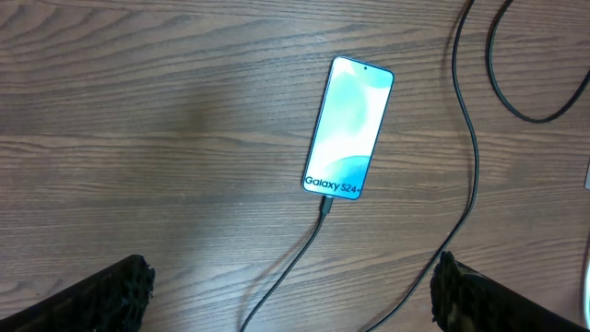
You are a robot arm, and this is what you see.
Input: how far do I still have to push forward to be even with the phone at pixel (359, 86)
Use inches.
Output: About 10.8 in
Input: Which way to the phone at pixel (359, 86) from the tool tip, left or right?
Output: Right
